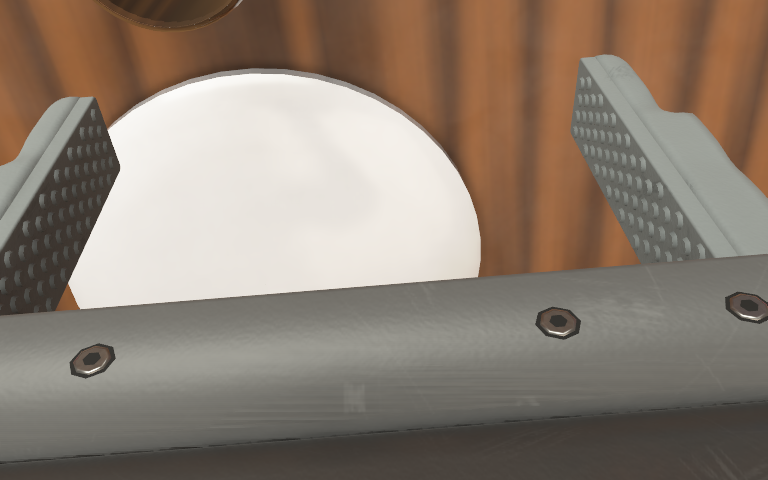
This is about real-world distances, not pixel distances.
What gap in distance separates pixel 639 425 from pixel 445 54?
0.324 metres

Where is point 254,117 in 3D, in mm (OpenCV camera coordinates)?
(-69, -65, 359)

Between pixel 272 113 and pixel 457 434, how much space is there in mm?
316

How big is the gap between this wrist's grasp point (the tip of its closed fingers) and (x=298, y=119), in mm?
207

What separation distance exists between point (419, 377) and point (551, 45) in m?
0.332

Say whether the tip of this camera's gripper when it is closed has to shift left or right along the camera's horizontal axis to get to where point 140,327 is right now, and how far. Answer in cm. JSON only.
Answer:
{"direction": "left", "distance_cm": 1.8}

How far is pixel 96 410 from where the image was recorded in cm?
6.7

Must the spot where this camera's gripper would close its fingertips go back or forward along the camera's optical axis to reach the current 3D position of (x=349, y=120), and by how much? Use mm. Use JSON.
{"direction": "forward", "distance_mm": 204}

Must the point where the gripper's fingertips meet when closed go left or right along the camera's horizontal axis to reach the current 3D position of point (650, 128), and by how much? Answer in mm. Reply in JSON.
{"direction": "right", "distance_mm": 60}

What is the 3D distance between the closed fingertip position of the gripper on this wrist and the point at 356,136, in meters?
0.211

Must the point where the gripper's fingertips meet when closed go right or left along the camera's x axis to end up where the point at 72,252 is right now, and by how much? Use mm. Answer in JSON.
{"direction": "left", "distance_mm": 52}

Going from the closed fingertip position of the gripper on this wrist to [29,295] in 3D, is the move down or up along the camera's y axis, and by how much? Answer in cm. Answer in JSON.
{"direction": "down", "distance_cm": 4.0}

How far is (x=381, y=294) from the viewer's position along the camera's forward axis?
78mm

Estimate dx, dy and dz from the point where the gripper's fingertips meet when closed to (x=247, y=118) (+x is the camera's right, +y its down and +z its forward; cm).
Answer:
(-6.3, -3.5, 19.9)

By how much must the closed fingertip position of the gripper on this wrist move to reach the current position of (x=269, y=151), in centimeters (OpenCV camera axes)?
(-5.3, -1.8, 20.8)

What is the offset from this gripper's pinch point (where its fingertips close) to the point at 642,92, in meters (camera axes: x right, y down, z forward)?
(0.063, 0.000, -0.022)

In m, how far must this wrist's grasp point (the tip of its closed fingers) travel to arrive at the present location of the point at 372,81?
0.216

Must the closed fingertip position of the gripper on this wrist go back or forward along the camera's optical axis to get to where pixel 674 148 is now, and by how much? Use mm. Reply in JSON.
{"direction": "back", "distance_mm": 40}

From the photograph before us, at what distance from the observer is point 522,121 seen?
389mm

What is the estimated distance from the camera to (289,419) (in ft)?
0.213
